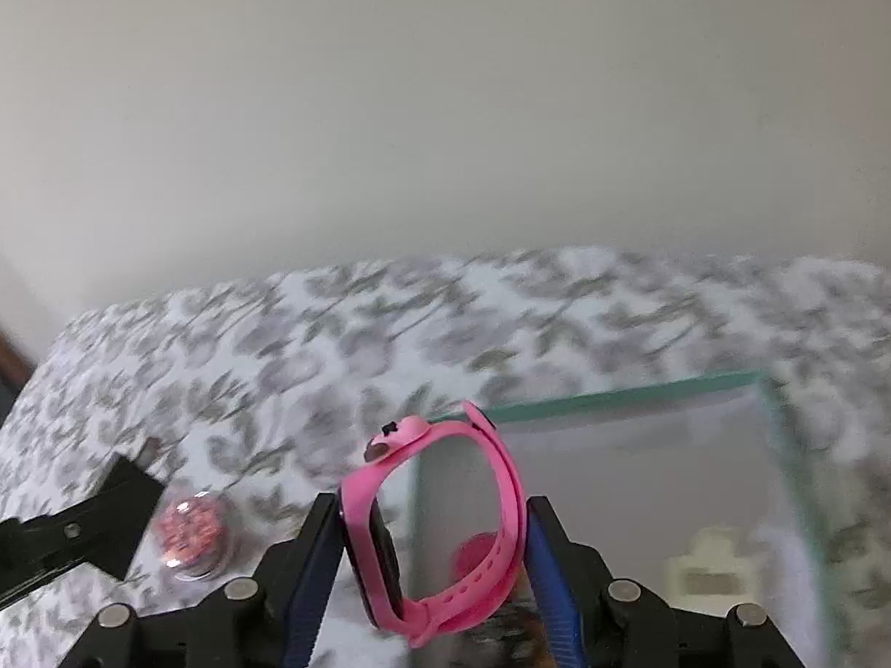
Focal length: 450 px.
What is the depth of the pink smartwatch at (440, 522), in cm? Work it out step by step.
Physical size ≈ 4.8 cm
Edges: (347, 553), (523, 495)
Size in pixels = √((523 - 347)² + (553 - 495)²) = 185 px
Distance from the camera = focal length × physical size / size in pixels = 450 × 4.8 / 185 = 11.7 cm
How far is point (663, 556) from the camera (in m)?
0.21
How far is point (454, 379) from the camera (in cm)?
33.0
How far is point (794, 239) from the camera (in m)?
0.31
